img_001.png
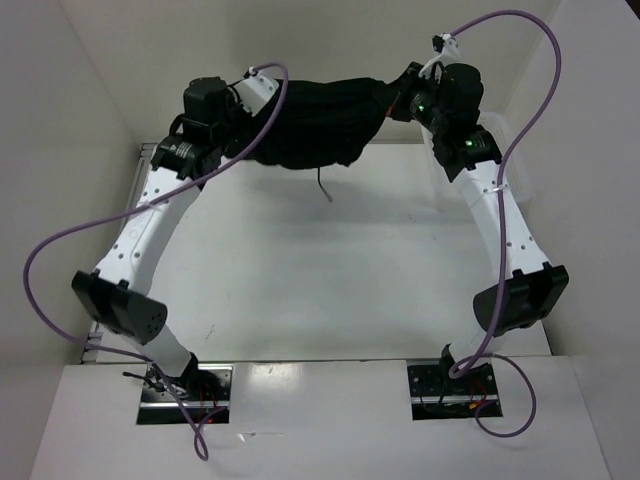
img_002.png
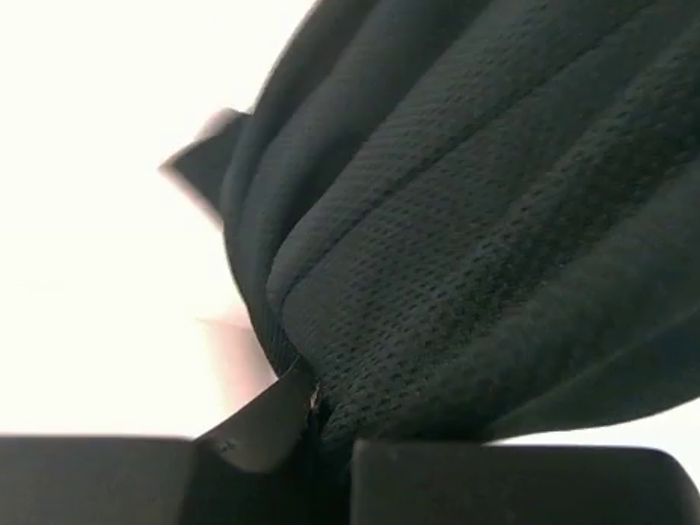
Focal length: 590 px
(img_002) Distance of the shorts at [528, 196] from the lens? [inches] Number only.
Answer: 3.4
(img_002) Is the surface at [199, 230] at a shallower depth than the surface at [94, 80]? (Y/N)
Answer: N
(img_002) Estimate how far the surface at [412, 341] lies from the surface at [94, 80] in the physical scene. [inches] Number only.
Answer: 15.6
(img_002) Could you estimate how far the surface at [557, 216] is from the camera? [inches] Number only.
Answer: 3.3
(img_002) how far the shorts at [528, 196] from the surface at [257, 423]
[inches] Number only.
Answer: 2.0
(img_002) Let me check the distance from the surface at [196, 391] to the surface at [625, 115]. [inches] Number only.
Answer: 24.8
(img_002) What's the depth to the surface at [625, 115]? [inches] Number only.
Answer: 3.2
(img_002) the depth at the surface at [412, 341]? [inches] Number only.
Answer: 3.6
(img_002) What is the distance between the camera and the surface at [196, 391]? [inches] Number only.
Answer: 25.7
